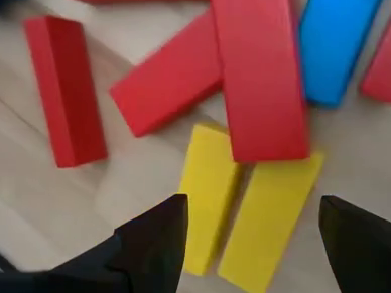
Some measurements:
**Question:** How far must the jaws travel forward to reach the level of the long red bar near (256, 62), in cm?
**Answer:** 2.7 centimeters

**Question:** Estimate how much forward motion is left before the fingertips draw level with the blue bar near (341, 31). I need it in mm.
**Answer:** 30 millimeters

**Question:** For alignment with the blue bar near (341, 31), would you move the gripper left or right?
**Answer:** Right

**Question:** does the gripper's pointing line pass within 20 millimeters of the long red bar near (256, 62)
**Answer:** No

